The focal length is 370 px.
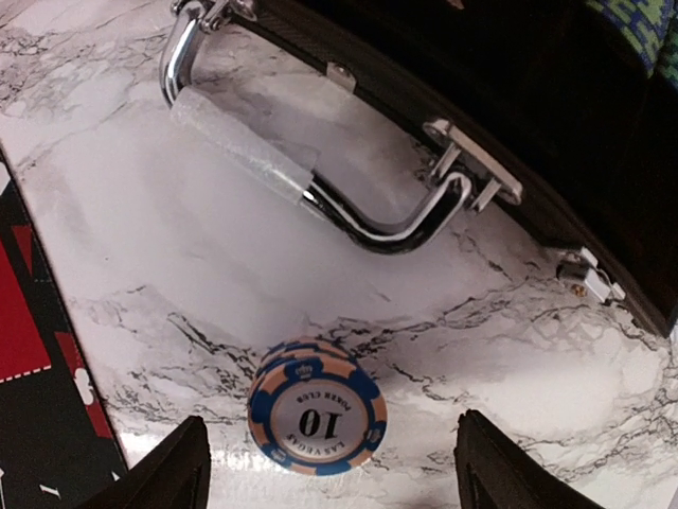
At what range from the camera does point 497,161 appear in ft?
0.293

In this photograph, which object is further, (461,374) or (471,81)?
(461,374)

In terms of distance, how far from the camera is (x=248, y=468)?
0.398ft

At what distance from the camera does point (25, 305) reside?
0.113 meters

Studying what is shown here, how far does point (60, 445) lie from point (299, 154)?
160 millimetres

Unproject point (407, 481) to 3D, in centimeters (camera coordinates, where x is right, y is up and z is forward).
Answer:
(3.1, -9.1, 12.4)

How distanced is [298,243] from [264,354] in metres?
0.040

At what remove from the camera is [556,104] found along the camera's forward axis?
0.310ft

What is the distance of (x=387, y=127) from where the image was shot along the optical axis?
0.118 metres

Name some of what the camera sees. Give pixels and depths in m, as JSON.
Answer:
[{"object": "tabletop", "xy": [159, 212], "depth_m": 0.117}, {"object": "mat", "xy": [32, 350], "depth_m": 0.114}, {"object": "case handle", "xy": [318, 186], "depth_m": 0.108}]

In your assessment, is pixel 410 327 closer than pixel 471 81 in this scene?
No

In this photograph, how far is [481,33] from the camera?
110mm

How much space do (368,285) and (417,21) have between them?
9.6 cm

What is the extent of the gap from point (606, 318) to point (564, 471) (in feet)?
0.247

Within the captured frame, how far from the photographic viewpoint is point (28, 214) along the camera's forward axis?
4.49 inches

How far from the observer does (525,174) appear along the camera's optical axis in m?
0.087

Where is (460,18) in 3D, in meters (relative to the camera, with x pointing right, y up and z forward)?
(0.048, 0.087, 0.111)

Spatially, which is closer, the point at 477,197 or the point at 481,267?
the point at 477,197
